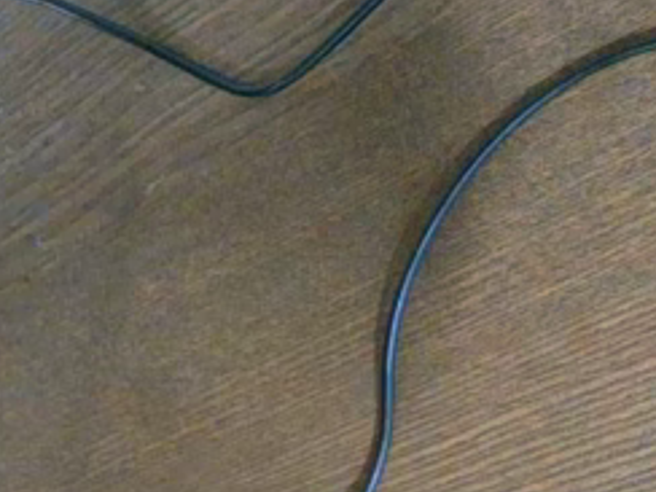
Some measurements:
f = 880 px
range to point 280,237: 10in.
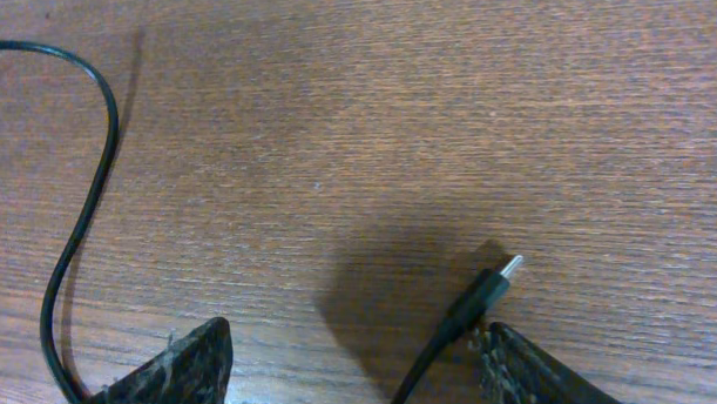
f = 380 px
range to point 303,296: 5in.
